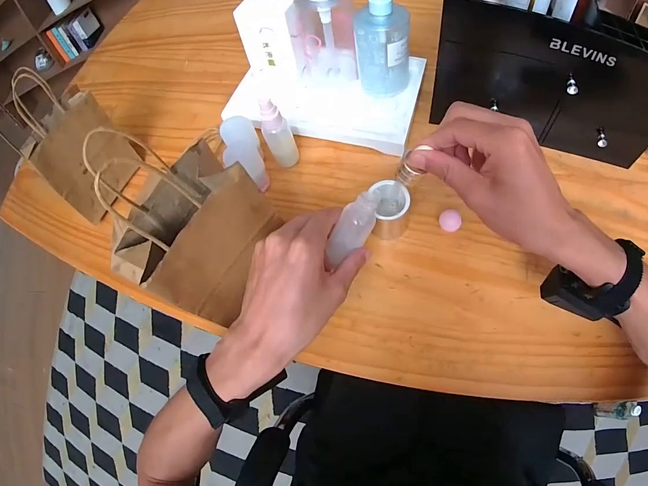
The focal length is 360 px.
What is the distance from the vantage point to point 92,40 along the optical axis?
148.3 cm

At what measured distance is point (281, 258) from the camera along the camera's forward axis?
10.62 inches

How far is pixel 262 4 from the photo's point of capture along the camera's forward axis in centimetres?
34.9

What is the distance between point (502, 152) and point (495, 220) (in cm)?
4.9

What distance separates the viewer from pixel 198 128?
0.483 meters

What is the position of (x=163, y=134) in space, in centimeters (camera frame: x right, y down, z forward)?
(-25.2, -15.7, 49.1)

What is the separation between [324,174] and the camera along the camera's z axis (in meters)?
0.418

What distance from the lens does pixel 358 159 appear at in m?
0.415

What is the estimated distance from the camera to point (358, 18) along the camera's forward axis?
349 millimetres

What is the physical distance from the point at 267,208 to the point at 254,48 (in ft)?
0.786

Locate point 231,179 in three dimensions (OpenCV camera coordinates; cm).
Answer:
(-7.1, -4.6, 26.0)

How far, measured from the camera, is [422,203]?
0.383m

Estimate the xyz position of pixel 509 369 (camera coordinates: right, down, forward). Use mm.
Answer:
(180, 134, 307)

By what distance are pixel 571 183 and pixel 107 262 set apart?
60.7 cm

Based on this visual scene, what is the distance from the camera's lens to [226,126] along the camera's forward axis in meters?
0.375
